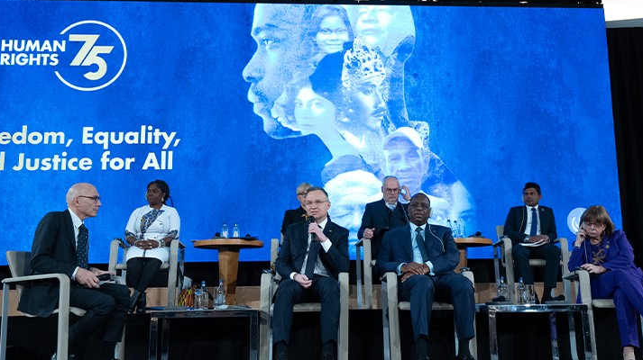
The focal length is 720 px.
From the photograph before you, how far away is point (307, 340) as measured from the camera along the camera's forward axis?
15.2 feet

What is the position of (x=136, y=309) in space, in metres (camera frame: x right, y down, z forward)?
(-1.22, 0.85, 4.68)

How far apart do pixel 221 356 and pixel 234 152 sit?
1855 millimetres

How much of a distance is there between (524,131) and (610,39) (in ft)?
6.32

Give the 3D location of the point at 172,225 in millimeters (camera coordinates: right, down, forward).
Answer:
(-1049, 321, 5023)

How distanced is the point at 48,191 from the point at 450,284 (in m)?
3.33

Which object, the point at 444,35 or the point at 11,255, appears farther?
the point at 444,35

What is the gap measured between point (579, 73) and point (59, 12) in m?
4.44

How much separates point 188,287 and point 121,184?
60.2 inches

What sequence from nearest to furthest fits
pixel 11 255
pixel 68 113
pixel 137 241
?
1. pixel 11 255
2. pixel 137 241
3. pixel 68 113

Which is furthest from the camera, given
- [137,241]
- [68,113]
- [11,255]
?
[68,113]

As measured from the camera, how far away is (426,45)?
6.16 m

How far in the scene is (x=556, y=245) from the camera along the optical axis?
5.83 metres

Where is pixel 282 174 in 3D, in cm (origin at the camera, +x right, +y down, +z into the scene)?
(-32, -5, 586)

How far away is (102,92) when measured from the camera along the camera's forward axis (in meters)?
5.85

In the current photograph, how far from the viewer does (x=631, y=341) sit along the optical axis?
4073 mm

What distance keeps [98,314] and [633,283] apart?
9.87 ft

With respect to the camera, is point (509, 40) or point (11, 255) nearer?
point (11, 255)

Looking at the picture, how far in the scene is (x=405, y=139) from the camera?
5.97 m

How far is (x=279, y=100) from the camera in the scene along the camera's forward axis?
5.97 m

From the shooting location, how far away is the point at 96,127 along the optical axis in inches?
228

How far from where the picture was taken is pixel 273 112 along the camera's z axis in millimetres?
5944
